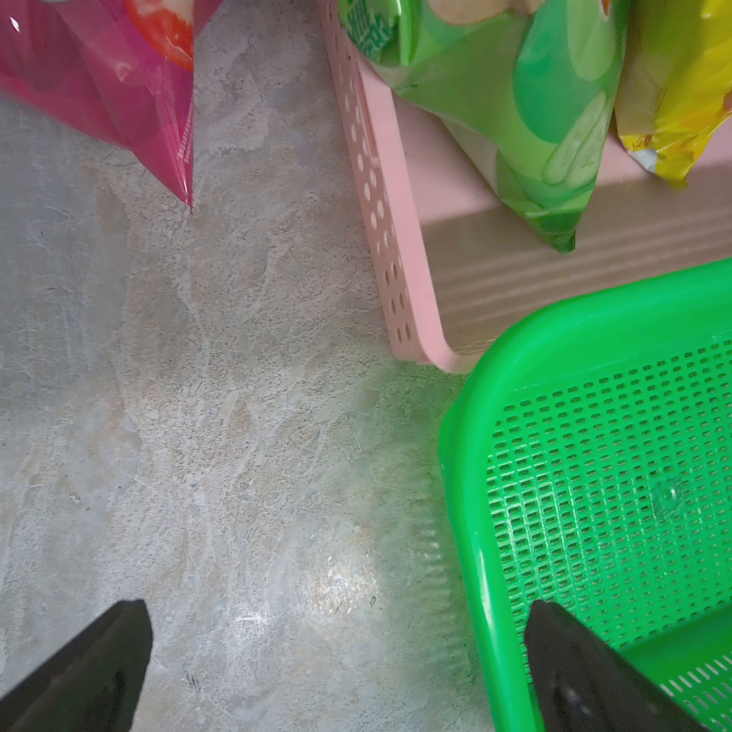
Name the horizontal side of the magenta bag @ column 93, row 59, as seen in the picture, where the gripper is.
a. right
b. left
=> a
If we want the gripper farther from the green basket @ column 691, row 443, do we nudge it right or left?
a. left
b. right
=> a
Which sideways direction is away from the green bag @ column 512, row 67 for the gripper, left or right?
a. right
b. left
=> b
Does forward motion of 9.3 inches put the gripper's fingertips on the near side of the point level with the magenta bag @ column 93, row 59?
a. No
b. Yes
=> a
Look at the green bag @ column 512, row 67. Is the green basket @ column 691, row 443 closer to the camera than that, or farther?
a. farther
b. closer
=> a
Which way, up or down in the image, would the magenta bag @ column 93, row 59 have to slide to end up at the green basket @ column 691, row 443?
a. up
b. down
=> b
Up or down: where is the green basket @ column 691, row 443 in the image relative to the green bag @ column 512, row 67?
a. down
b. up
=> a
